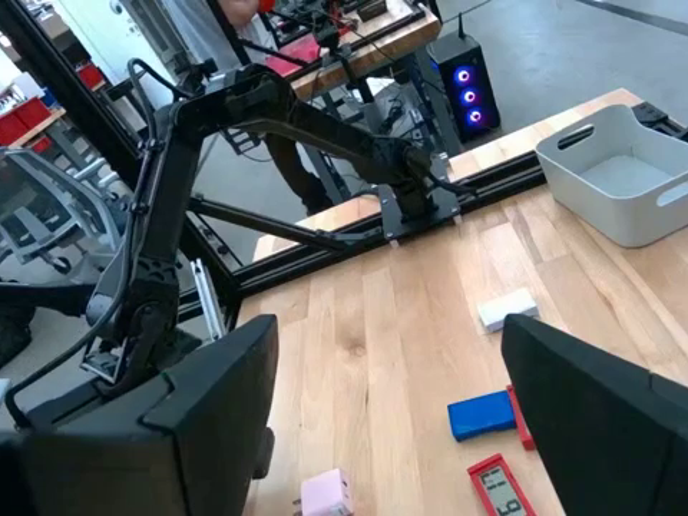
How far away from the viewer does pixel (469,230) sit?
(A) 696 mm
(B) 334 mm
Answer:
A
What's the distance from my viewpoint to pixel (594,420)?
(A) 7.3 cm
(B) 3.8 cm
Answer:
A
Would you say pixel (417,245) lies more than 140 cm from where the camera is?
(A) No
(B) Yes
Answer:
A
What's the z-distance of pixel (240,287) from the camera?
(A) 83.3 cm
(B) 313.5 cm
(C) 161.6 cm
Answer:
A
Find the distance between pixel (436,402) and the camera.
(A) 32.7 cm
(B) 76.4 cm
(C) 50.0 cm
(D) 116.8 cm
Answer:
C
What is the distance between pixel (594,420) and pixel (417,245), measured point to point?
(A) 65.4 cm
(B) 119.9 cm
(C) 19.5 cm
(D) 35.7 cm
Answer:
A
